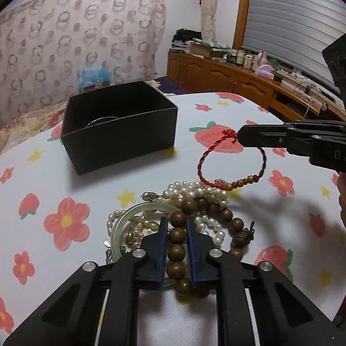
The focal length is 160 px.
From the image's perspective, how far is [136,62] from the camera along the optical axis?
1.67 metres

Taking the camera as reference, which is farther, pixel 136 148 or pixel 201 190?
pixel 136 148

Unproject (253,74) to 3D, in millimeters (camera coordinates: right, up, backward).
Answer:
(675, 857, -1095)

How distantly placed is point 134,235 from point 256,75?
4.854 feet

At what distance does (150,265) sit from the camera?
0.07 meters

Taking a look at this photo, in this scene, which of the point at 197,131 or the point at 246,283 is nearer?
the point at 246,283

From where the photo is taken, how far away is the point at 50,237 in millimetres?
116

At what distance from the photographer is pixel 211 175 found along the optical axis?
185 millimetres

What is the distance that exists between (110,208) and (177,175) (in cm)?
8.0

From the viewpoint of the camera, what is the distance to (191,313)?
0.289 ft

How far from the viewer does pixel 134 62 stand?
1659mm

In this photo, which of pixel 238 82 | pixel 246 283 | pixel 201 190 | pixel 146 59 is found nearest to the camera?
pixel 246 283

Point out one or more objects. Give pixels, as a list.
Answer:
- red cord bracelet [231, 165]
- pale green bangle [124, 220]
- pearl strand [199, 190]
- brown wooden bead bracelet [177, 239]

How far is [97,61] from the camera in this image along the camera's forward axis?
144.4 centimetres

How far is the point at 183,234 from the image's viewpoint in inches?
4.44

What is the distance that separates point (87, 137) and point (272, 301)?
18.2 cm

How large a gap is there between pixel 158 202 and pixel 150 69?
7.227ft

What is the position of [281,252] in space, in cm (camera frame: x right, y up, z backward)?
(10.7, -7.8, -12.2)
